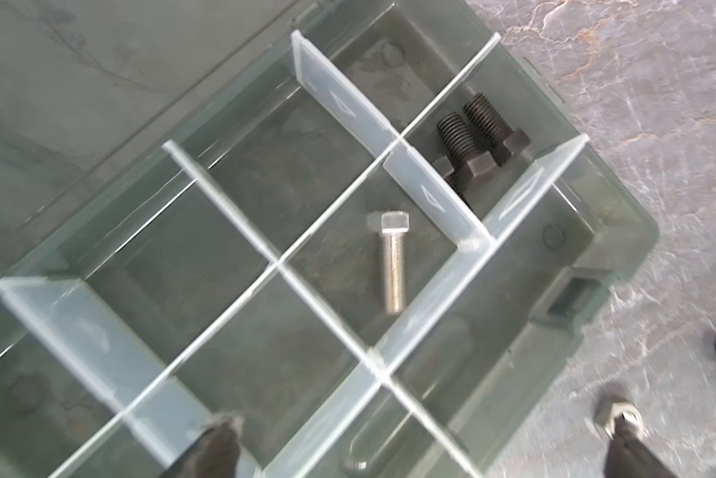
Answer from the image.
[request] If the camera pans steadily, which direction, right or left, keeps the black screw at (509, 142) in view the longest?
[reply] right
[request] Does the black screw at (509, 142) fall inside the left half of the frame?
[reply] no
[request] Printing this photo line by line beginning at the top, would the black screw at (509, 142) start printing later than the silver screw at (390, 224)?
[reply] no
